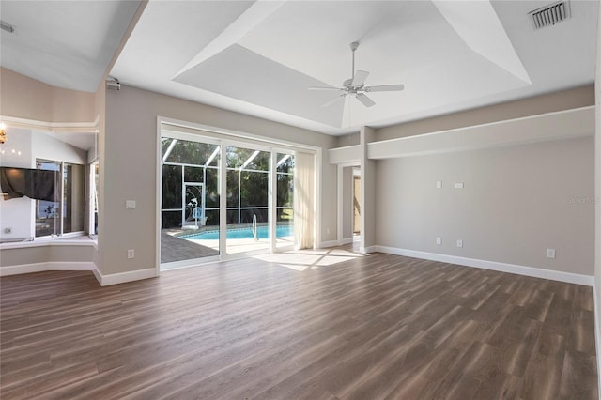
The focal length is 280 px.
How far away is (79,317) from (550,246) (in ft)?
21.1

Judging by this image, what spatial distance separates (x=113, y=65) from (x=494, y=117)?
5917 mm

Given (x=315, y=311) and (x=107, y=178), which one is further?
(x=107, y=178)

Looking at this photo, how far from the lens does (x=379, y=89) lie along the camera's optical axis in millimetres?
3676

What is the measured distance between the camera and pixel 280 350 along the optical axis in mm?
2334

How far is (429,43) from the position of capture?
3.79 meters

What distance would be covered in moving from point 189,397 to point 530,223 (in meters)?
5.34

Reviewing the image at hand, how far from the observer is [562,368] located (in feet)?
6.91

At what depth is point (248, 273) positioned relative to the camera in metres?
4.62

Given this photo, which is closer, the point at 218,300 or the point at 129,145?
the point at 218,300

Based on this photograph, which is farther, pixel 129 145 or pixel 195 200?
pixel 195 200

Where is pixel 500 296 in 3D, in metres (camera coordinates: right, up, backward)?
(2.58, -1.24, -3.63)

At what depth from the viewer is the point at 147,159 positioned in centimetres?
438

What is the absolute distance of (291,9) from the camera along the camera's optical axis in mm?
3133

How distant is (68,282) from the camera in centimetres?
413

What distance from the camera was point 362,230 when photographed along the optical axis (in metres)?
6.42

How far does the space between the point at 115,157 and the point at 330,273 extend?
12.3ft

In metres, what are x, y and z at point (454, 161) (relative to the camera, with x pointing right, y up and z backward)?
(2.97, 0.74, -5.43)

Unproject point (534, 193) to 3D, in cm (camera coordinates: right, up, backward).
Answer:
(379, 10, -455)

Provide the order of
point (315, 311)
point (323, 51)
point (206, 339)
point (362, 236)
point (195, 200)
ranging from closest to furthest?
point (206, 339), point (315, 311), point (323, 51), point (195, 200), point (362, 236)

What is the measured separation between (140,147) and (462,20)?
4.56 metres

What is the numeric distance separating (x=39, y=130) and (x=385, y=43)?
582cm

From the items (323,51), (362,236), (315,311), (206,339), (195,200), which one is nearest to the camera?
(206,339)
